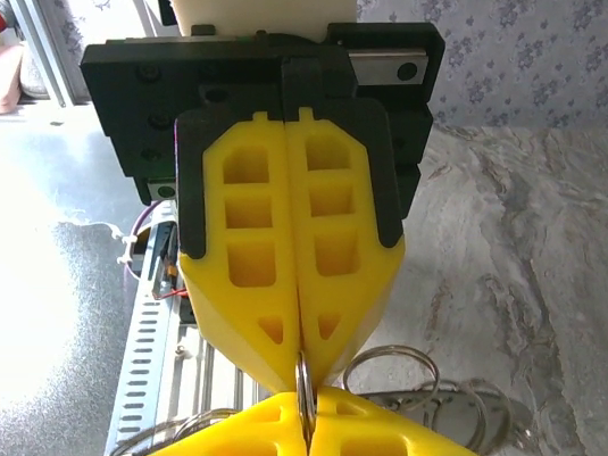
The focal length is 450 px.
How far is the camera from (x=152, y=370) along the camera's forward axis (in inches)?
16.69

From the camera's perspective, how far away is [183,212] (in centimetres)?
9.8

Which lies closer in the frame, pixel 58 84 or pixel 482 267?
pixel 482 267

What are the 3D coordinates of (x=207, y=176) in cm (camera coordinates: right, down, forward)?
(-2.2, -1.2, 10.2)

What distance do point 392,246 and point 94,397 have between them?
0.403 m

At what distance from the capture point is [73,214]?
54.7cm

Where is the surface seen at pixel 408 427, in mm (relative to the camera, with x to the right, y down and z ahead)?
(18, 33, 73)

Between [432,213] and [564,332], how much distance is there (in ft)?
0.685

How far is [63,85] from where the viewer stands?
2.201 feet

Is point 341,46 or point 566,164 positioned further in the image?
point 566,164

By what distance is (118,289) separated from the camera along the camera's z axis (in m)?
0.482

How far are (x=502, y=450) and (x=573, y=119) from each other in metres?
0.654

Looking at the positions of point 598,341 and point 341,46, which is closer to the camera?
point 341,46

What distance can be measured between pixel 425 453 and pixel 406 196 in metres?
0.107

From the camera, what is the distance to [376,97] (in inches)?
5.54

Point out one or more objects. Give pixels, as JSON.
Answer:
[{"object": "keyring", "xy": [304, 386]}]

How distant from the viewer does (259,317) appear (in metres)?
0.092

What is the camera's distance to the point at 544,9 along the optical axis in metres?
0.656
